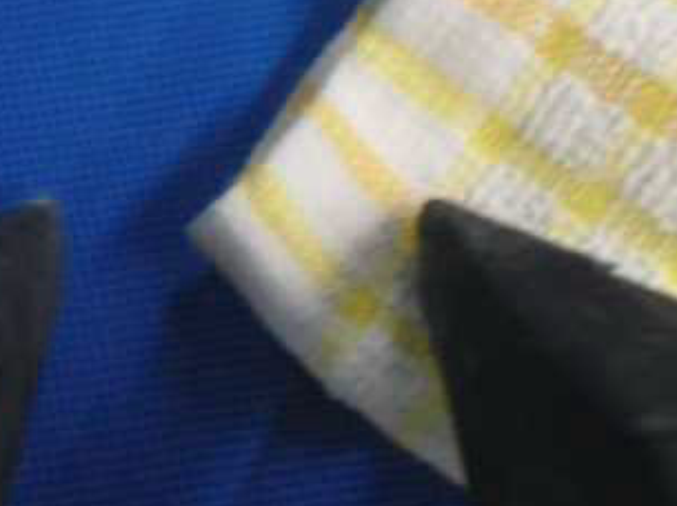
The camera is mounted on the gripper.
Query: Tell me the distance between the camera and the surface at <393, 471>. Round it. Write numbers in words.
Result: Sixteen centimetres
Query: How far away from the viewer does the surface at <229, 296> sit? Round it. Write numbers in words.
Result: Seventeen centimetres
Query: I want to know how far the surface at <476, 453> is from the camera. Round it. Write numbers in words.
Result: Fifteen centimetres
